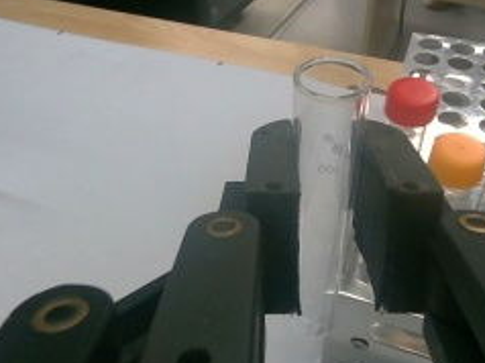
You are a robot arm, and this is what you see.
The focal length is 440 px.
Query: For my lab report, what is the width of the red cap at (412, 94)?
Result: About 0.020 meters.
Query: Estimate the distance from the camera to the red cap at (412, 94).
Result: Close to 0.175 meters.
